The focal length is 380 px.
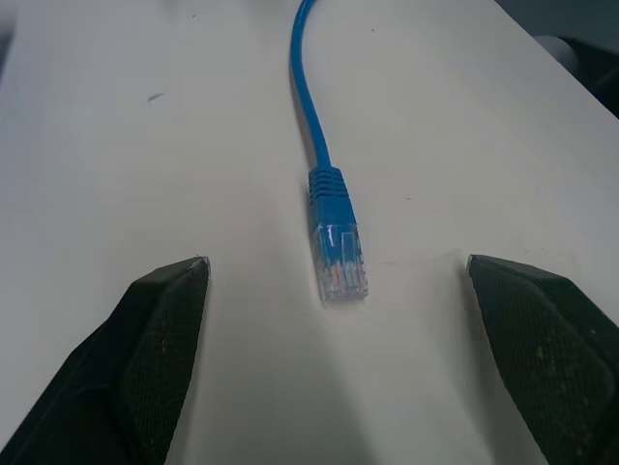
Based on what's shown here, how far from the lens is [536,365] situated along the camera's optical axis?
7.2cm

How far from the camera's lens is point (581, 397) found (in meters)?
0.061

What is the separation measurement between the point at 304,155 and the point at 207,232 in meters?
0.041

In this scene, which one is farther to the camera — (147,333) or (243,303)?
(243,303)

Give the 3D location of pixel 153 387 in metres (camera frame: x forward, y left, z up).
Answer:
(0.067, 0.027, -0.027)

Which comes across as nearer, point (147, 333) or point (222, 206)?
point (147, 333)

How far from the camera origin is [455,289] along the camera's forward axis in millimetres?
103

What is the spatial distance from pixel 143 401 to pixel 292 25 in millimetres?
165

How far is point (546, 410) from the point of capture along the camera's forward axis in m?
0.068

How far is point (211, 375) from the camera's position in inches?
3.62

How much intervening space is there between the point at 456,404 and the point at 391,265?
38 mm

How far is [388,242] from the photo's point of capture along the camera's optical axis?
110 millimetres

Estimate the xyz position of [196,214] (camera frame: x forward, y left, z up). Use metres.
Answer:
(0.116, 0.034, 0.006)

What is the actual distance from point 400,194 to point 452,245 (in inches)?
0.87

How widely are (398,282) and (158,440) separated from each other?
6.7 cm

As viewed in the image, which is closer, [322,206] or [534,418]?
[534,418]

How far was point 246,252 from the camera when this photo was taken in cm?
10.9

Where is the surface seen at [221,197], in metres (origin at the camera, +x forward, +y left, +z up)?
(0.119, 0.027, 0.012)

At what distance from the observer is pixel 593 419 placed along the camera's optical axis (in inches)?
2.31

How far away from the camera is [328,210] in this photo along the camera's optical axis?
0.104 metres

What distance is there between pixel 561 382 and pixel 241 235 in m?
0.083
